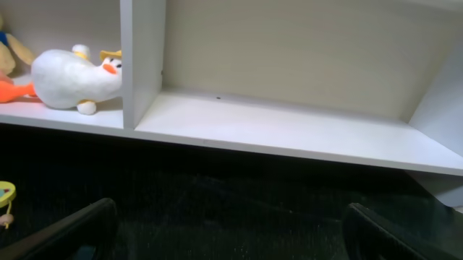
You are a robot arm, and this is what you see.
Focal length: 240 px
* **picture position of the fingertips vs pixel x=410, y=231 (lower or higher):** higher
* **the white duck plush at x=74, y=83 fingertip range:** 289 millimeters
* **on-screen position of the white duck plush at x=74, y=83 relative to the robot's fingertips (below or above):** above
